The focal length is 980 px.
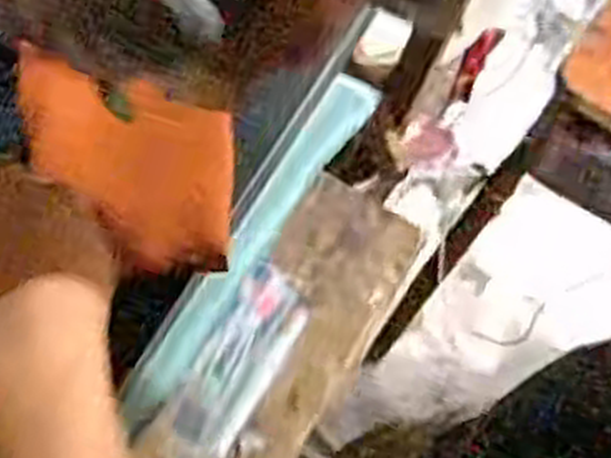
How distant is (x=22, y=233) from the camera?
1.853 ft

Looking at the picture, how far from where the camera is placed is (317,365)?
0.736 m

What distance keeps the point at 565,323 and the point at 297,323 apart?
0.841m

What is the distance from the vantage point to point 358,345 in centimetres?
74.8

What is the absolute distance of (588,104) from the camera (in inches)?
35.56

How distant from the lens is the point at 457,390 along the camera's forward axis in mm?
1535

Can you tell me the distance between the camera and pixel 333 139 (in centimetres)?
74.2

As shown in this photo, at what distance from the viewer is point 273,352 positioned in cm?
72.1

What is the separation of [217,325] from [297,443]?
0.096 metres

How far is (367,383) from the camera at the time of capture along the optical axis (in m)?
1.563

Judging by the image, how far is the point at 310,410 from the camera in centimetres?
72.1

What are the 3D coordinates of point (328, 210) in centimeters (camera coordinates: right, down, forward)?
(1.6, -1.5, 78.4)

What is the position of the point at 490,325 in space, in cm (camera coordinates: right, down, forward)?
(25.2, 13.3, 150.5)

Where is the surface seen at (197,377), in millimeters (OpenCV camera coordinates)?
(-77, 103, 697)
